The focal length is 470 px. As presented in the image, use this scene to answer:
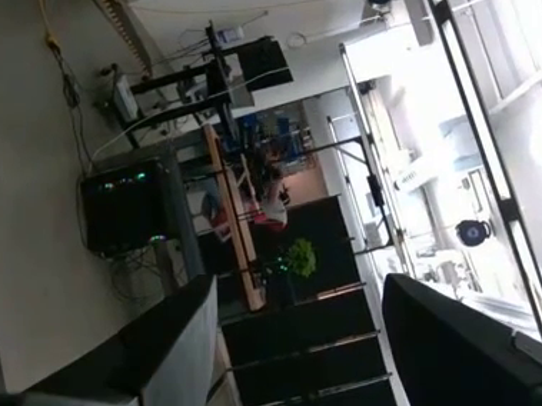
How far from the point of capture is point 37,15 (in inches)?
115.70

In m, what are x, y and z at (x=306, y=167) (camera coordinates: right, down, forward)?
(0.331, -0.325, 4.342)

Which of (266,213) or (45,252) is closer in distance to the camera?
(45,252)

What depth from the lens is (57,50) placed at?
3.060m

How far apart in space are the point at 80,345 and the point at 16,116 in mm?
1232

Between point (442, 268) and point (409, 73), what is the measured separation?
190.6cm

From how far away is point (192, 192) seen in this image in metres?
3.235

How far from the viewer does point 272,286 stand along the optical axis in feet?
10.423

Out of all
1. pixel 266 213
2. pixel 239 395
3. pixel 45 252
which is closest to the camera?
pixel 45 252

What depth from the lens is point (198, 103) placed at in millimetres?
3532

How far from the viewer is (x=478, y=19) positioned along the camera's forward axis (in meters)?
3.411

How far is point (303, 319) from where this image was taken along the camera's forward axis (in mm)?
4255

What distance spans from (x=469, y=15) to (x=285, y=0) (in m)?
2.268

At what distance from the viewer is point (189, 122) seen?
143.78 inches

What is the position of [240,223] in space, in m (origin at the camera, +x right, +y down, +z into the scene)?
(-0.199, 0.137, 3.050)

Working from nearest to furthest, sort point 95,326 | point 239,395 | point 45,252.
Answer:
point 45,252 < point 95,326 < point 239,395

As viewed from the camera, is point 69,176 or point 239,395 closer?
point 69,176

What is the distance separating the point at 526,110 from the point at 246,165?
198.0 cm

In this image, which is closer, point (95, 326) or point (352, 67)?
point (95, 326)

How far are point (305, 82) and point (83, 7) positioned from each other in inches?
83.18

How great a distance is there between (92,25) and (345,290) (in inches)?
124.41

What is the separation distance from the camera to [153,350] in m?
0.067

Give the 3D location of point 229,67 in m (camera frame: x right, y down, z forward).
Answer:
(-0.327, -1.056, 3.643)
